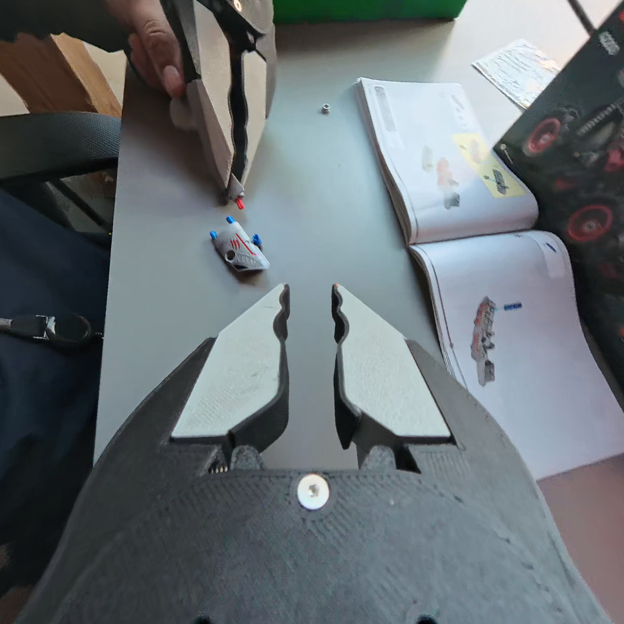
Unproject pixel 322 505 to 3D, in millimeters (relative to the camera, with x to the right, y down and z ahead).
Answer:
(2, 37, 50)

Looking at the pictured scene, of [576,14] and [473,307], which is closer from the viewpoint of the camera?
[473,307]

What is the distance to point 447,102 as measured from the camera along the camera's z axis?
0.284 metres

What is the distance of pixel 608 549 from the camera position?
6.91 inches

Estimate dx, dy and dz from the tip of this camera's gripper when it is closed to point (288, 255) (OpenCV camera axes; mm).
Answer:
(-19, -32, 61)

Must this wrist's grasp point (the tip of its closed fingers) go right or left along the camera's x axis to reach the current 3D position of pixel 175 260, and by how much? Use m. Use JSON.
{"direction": "left", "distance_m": 0.104}

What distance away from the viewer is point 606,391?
20.8 cm

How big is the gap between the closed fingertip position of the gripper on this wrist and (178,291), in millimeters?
107

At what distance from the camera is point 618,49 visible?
173 mm

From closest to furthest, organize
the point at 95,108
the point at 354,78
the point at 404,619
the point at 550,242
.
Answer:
the point at 404,619 < the point at 550,242 < the point at 354,78 < the point at 95,108

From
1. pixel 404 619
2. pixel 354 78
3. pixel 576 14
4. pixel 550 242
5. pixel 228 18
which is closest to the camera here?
pixel 404 619

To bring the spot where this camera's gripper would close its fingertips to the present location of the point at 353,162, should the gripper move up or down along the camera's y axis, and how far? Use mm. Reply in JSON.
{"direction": "up", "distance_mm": 128}

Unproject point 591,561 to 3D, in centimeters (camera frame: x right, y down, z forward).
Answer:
(18.4, 16.4, 17.2)

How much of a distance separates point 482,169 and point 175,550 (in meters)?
0.331

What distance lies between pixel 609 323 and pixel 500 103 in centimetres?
26.4

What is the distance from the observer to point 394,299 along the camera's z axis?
213mm

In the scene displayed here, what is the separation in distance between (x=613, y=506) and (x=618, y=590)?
4.7 cm

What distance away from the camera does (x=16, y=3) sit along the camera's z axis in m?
0.205

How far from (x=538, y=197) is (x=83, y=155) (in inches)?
19.32

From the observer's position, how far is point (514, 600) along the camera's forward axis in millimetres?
38

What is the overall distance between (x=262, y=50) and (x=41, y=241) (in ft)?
0.793

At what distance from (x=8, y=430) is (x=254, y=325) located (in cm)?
21.6

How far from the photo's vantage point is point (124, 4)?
0.596ft

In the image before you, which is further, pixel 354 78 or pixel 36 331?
pixel 354 78

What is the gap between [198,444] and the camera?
6.2cm

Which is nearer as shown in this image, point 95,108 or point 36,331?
point 36,331

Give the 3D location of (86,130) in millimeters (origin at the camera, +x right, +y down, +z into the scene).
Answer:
(-275, -221, 319)
